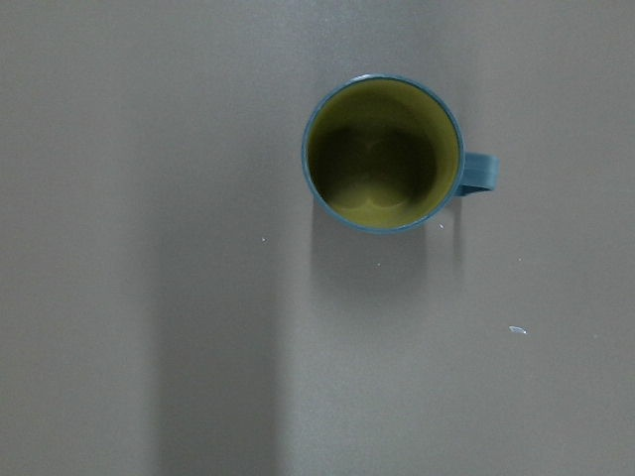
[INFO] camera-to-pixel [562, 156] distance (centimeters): 32.5
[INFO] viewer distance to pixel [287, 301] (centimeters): 33.1
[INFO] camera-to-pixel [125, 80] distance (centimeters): 33.5
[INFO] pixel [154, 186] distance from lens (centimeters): 33.4
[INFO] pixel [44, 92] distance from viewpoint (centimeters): 33.7
